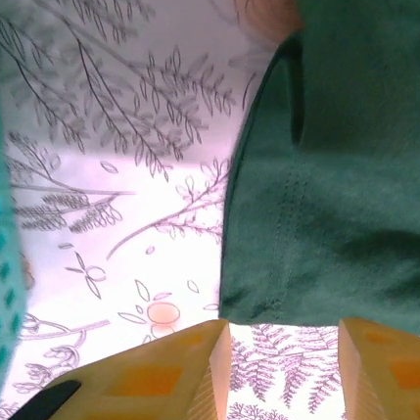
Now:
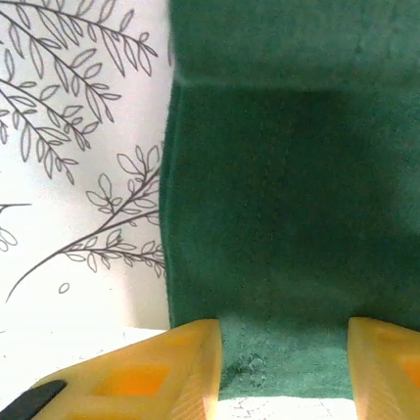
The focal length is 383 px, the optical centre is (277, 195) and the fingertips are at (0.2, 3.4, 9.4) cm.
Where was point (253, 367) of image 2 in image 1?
[274, 306]
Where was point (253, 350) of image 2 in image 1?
[275, 296]
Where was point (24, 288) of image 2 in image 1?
[122, 249]
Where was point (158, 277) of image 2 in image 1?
[217, 244]
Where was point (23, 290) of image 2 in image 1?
[121, 251]
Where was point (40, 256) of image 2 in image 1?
[136, 228]
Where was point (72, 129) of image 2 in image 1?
[173, 146]
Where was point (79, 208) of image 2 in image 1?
[169, 196]
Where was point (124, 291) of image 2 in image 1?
[193, 253]
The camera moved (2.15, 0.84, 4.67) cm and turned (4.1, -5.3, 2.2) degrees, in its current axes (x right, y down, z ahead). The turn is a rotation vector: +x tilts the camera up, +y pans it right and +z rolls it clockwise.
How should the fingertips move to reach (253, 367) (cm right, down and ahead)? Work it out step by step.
Same point in image 1: (274, 306)
Lens distortion: small
With the camera's turn undone = (274, 306) rotated by (-4.1, 5.3, -2.2) degrees = (315, 336)
Disparity in x = 315 − 253 = 62 px
Pixels from centre = 315 − 277 = 38 px
Depth = (focal length × move right − pixels from centre × move ahead) ÷ disparity = (383 × 2.15 − 38 × 4.67) ÷ 62 = (823.45 − 177.46) ÷ 62 = 645.99 ÷ 62 = 10.4 cm
Right of the camera = (x − centre x) × depth ÷ focal length = (253 − 277) × 10.4 ÷ 383 = -0.7 cm
Down from the camera = (y − centre y) × depth ÷ focal length = (367 − 195) × 10.4 ÷ 383 = 4.7 cm
Offset = (right, down, depth) − fingertips = (-0.7, 4.7, 10.4) − (0.2, 3.4, 9.4) = (-0.9, 1.3, 1.0) cm
Between the fingers? maybe
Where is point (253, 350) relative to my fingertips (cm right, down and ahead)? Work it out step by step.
Same point in image 1: (275, 296)
Lens distortion: small
With the camera's turn undone = (275, 296) rotated by (-4.1, 5.3, -2.2) degrees = (315, 326)
Disparity in x = 315 − 253 = 62 px
Pixels from centre = 315 − 277 = 38 px
Depth = (focal length × move right − pixels from centre × move ahead) ÷ disparity = (383 × 2.15 − 38 × 4.67) ÷ 62 = (823.45 − 177.46) ÷ 62 = 645.99 ÷ 62 = 10.4 cm
Right of the camera = (x − centre x) × depth ÷ focal length = (253 − 277) × 10.4 ÷ 383 = -0.7 cm
Down from the camera = (y − centre y) × depth ÷ focal length = (350 − 195) × 10.4 ÷ 383 = 4.2 cm
Offset = (right, down, depth) − fingertips = (-0.7, 4.2, 10.4) − (0.2, 3.4, 9.4) = (-0.9, 0.8, 1.0) cm
Between the fingers? maybe
